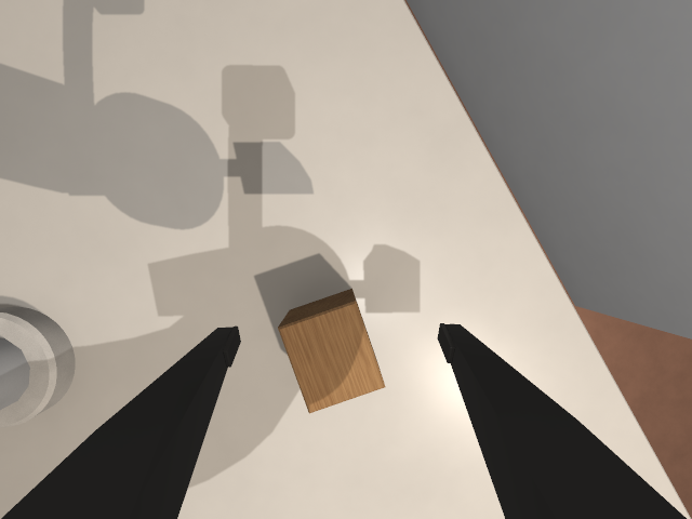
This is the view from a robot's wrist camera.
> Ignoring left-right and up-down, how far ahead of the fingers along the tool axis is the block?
About 5.7 cm.
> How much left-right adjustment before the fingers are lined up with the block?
Left by 0.6 cm.
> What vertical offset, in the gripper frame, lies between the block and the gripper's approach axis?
Down by 6.5 cm.
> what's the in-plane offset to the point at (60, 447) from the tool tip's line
Left by 23.2 cm and down by 17.4 cm.
